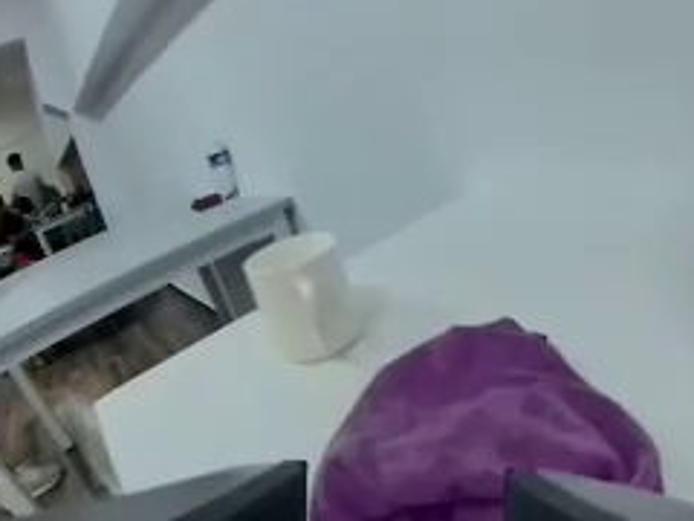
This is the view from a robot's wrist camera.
1. Hey, how wide's the cup (cm)?
About 7 cm.
2. How far off is the purple cloth @ [469, 424] from the cup @ [302, 293] (cm)?
About 17 cm.
3. Which is closer: the cup, the purple cloth?
The purple cloth.
